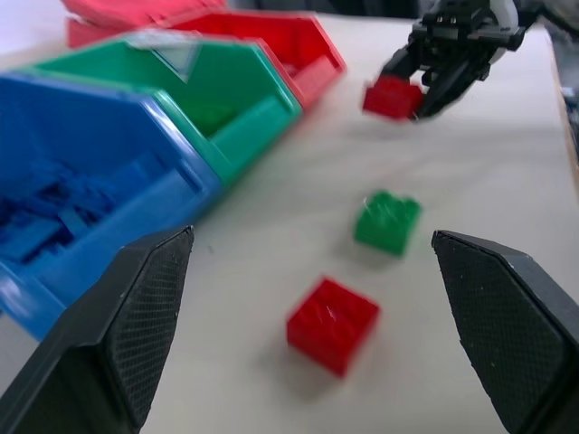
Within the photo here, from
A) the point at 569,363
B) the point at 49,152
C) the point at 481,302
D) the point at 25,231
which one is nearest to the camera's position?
the point at 569,363

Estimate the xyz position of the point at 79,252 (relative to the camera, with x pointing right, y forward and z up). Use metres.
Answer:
(-0.091, 0.153, -0.015)

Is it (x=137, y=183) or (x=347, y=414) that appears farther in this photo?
(x=137, y=183)

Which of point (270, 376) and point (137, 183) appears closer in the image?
point (270, 376)

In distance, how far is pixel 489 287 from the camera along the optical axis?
0.075 metres

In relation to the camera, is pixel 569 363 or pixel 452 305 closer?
pixel 569 363

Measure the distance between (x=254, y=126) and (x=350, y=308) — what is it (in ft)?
0.502

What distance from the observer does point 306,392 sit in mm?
151

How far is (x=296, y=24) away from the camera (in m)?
0.378

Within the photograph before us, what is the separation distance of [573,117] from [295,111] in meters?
0.273

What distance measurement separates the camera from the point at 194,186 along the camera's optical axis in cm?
20.3

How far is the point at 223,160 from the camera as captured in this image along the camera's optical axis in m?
0.222

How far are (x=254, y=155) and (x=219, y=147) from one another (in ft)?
0.106

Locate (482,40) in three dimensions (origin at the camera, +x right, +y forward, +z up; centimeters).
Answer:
(14.6, 26.6, 13.4)

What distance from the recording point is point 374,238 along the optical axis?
211mm

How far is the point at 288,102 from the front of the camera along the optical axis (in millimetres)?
290

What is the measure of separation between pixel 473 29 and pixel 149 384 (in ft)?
1.024

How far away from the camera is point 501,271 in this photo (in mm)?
71

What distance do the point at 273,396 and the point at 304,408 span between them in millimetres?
14

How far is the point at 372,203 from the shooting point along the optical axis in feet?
0.709

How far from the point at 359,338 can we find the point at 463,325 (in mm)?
68

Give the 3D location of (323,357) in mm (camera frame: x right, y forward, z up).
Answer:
(15, 153, -60)

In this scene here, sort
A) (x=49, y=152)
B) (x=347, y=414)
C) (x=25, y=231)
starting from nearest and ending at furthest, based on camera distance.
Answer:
1. (x=347, y=414)
2. (x=25, y=231)
3. (x=49, y=152)
